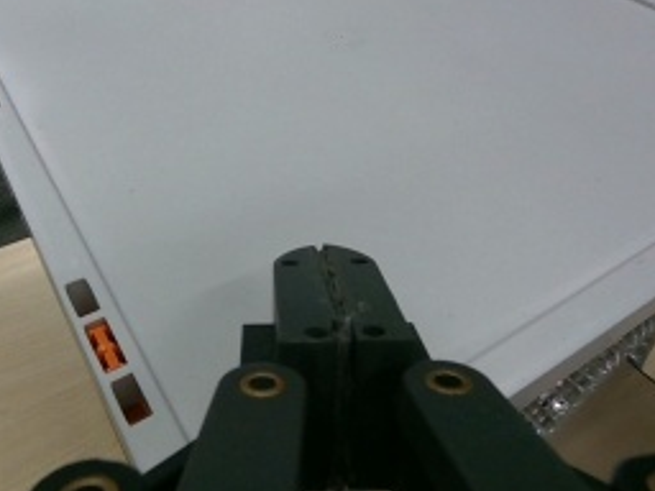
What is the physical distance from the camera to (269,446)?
0.058 meters

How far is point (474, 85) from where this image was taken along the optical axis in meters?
0.180

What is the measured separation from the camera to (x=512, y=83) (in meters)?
0.182

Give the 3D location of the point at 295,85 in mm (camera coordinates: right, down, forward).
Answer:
(-10, -50, 175)

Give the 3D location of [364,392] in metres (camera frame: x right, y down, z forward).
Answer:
(0.005, 0.020, 0.076)

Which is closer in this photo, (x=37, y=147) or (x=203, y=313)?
(x=203, y=313)

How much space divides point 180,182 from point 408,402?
0.296 feet

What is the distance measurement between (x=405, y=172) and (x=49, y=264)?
0.087 meters

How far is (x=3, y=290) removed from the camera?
12.29 inches

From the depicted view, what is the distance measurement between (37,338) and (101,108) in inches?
7.36

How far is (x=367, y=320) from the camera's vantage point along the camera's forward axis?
0.261 feet

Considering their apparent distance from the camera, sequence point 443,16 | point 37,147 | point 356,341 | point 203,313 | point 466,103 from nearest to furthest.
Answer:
point 356,341
point 203,313
point 37,147
point 466,103
point 443,16

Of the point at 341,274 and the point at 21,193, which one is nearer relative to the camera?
the point at 341,274

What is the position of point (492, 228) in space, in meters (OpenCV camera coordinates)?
(0.035, -0.004, 0.123)

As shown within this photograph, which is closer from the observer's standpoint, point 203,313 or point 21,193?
point 203,313

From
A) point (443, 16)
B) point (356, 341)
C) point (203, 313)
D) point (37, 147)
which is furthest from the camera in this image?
point (443, 16)

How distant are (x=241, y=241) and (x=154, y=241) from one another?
21 mm

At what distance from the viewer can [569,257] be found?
0.115m

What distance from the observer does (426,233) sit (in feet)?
0.395

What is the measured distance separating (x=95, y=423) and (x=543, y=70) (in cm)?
24.8

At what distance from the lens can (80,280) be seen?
0.116m

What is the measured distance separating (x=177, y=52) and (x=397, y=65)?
0.072m

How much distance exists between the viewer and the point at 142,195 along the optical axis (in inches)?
5.36
